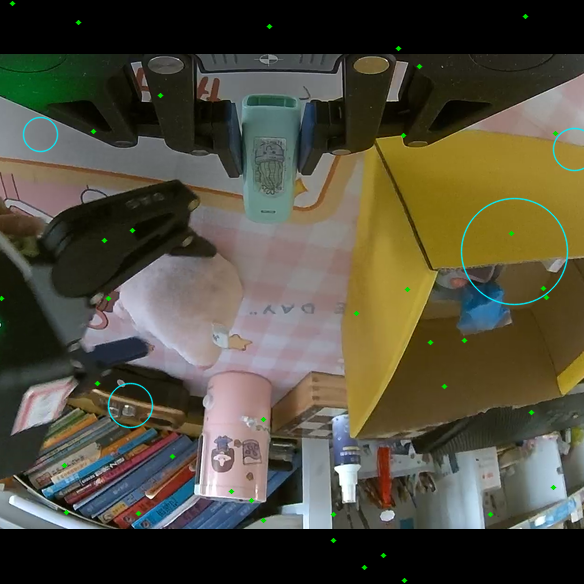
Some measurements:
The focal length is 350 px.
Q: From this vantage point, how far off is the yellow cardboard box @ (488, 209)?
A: I'd say 5.2 inches.
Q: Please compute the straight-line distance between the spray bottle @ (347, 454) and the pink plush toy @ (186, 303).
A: Straight line: 11.6 inches.
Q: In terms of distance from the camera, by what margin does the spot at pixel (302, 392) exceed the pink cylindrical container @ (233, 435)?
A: by 2.5 inches
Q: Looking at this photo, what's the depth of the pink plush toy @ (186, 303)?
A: Maybe 8.9 inches.
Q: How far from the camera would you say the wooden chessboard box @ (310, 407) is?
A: I'd say 16.4 inches.
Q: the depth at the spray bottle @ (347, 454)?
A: I'd estimate 15.7 inches.
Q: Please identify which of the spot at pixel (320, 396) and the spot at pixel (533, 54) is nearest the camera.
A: The spot at pixel (533, 54), it seems.
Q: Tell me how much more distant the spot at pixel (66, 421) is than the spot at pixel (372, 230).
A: Approximately 10.8 inches.
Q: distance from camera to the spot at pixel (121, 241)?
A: Around 5.9 inches.
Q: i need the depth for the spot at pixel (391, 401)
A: It's about 11.4 inches away.
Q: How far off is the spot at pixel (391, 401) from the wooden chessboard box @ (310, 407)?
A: Approximately 5.8 inches.
